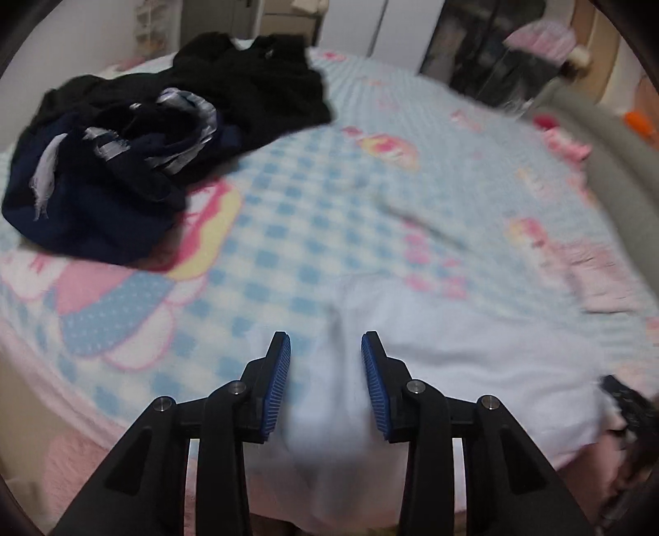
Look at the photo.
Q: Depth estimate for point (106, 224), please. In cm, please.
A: 11.2
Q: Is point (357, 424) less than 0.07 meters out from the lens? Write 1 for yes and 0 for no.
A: 0
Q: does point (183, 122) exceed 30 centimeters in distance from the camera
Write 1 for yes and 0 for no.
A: 0
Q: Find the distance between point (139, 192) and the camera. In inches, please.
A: 4.7
